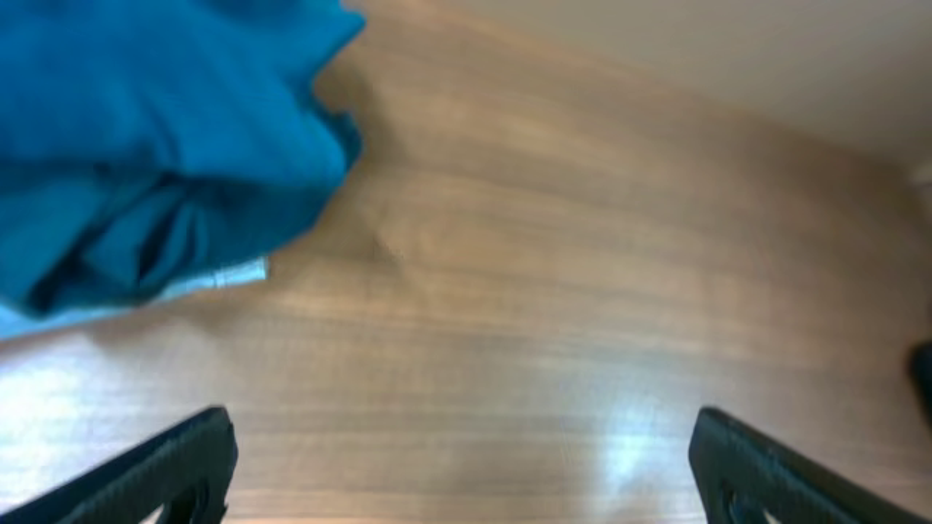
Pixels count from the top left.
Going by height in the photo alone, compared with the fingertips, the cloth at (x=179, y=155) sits higher.
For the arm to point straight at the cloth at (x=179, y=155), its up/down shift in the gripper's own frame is 0.016 m up.
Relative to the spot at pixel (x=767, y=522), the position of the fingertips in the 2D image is higher.
